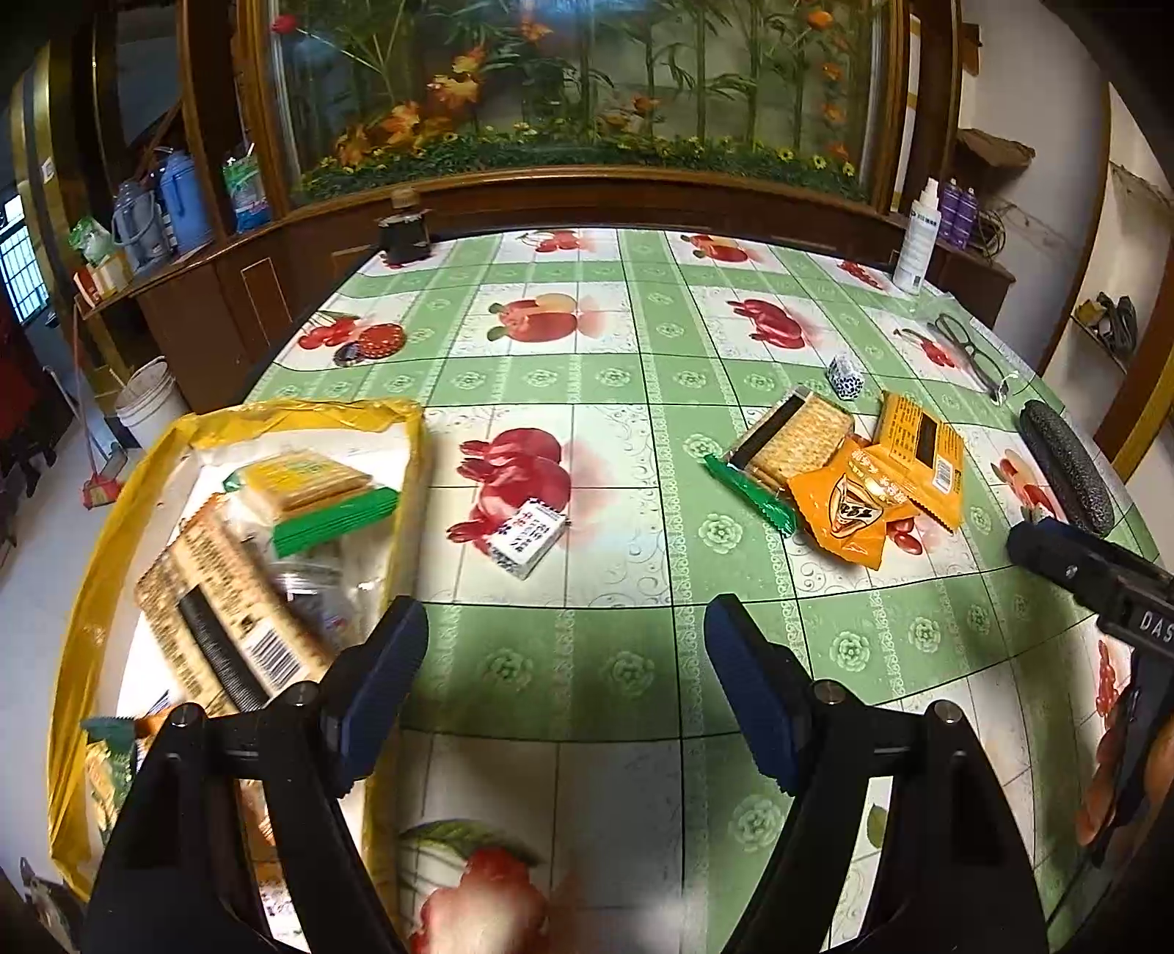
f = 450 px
Once the picture is given a quarter turn to the left, is the green strip positioned lower or higher than the long cracker pack at (221, 617)?
higher
Does moving the green-edged cracker pack at (316, 492) a short way to the left in the image take it farther from the small white packet at (527, 536)?
yes
To get the dark jar sliding toward the green strip, which side of it do I hit, left or right, camera view?
left
Stretching a string straight from the camera to each, which of the flat orange pack at (921, 448) or the dark jar needs more string?
the dark jar
A robot ignoring depth compares the image sizes of the dark jar and the flat orange pack at (921, 448). Would it underestimate or overestimate the true size of the dark jar relative to the flat orange pack at (921, 448)?
underestimate
In a nearest-first ordering of the long cracker pack at (221, 617) and the green strip by distance from the camera, would placing the green strip second be wrong or correct?
correct
